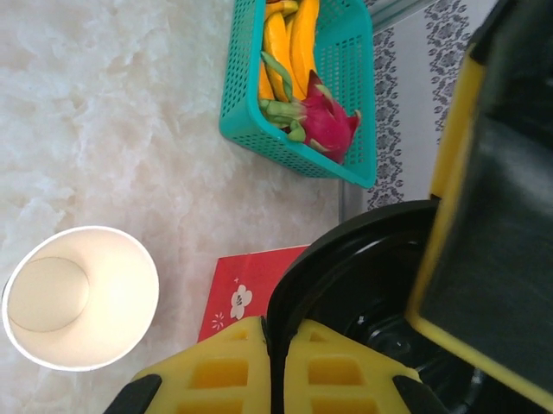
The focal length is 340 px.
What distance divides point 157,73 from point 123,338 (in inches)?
11.76

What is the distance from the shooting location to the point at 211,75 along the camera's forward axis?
0.46 m

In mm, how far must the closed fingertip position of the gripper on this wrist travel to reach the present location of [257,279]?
264

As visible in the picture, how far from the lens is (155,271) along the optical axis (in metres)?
0.24

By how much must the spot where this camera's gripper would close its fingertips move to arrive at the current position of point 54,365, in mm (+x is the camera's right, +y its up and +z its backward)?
(-127, -53, -97)

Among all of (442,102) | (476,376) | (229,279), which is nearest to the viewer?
(476,376)

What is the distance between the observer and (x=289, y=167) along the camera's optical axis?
0.53m

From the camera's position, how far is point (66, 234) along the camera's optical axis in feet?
0.68

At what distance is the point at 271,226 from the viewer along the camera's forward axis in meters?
0.49

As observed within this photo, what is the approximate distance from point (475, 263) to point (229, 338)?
2.14 inches

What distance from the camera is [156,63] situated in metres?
0.40

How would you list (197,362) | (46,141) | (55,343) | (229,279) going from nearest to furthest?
(197,362), (55,343), (46,141), (229,279)

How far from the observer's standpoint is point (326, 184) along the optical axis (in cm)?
61.2

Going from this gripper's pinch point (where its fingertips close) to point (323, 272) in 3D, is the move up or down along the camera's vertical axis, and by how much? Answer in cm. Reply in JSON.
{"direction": "up", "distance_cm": 2.1}

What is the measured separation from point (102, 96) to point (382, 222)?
0.35 metres

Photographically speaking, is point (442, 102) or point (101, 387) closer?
point (101, 387)

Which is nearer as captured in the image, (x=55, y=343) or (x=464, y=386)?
(x=464, y=386)

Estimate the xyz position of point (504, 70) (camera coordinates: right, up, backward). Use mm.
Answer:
(26, 16, -39)

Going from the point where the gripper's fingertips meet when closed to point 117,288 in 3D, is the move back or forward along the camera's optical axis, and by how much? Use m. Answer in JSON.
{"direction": "forward", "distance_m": 0.181}

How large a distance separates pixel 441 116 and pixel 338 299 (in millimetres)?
579

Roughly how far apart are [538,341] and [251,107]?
329mm

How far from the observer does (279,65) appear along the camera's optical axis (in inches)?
15.20

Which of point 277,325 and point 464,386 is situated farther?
point 464,386

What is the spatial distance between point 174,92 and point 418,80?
1.484ft

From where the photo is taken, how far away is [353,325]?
10.7 centimetres

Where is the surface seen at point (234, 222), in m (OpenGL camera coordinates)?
(-0.055, -0.016, -0.443)

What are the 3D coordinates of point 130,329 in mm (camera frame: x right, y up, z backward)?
(-103, -84, -236)
